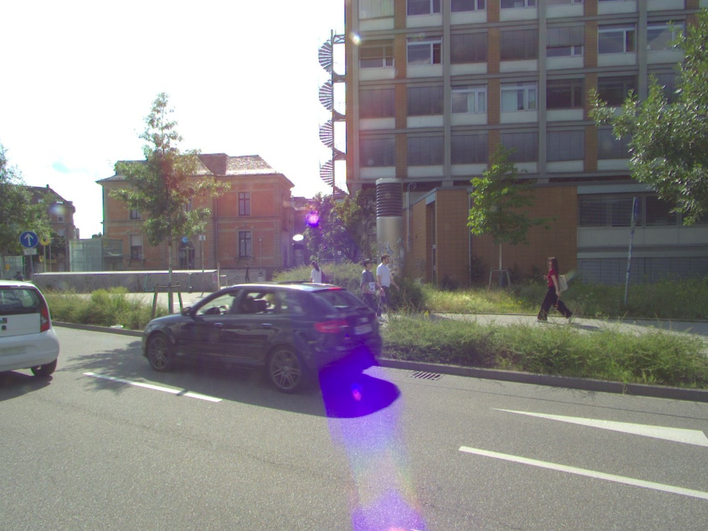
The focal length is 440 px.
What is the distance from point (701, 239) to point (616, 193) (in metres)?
4.13

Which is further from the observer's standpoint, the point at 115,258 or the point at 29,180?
the point at 115,258

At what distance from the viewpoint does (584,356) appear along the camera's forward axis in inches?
258

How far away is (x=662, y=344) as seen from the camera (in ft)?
21.5

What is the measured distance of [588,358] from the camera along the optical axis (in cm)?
652

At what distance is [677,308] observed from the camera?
11.9 m

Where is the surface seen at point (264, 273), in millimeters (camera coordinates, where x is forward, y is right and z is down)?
(39011, -8108, 669)

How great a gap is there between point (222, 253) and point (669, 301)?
4082cm

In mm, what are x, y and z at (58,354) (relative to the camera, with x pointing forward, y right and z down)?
(6305, -4424, 1285)

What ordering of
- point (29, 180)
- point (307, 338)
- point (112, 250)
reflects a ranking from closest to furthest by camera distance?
1. point (307, 338)
2. point (29, 180)
3. point (112, 250)

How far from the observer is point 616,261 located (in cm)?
2094

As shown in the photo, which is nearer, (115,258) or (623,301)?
(623,301)

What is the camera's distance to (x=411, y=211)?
2825 cm

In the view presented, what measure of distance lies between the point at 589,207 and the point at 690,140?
16860mm

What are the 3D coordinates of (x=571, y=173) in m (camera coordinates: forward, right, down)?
(32.81, 15.59, -6.35)

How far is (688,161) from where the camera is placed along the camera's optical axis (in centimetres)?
604

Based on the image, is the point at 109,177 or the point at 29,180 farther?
the point at 109,177

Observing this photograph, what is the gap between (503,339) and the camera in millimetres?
7507

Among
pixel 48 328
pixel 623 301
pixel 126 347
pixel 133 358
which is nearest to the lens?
pixel 48 328

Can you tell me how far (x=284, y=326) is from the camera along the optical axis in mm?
5818

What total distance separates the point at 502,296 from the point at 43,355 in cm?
1323

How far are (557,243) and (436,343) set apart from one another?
622 inches

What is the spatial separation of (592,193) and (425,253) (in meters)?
8.28
